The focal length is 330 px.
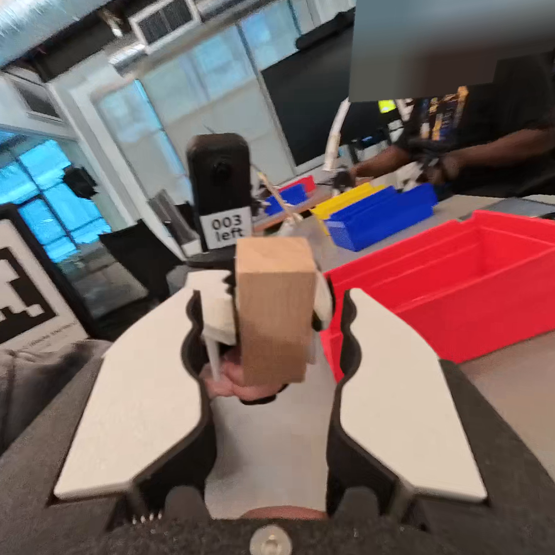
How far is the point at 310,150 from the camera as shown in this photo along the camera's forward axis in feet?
12.565

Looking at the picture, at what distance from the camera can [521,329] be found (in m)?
0.369

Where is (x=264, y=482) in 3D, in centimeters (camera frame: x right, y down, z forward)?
(-1.4, 22.2, 33.8)

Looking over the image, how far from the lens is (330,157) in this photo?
229.1 centimetres

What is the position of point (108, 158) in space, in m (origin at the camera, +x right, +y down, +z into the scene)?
(-2.350, -1.612, 4.866)

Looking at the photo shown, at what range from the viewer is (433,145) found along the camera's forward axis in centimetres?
124.0

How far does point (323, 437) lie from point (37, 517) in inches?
14.01

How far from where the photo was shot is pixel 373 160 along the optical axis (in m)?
1.545

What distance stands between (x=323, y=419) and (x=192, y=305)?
1.092ft

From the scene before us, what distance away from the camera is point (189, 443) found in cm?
6.5

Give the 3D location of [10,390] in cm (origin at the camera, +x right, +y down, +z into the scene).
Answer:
(-29.1, 12.4, 34.9)

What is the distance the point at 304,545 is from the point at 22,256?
76.1cm

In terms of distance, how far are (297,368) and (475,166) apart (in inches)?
51.05

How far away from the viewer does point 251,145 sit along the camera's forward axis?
188.42 inches

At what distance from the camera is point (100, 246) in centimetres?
503.7

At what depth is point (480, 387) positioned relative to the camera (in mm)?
341
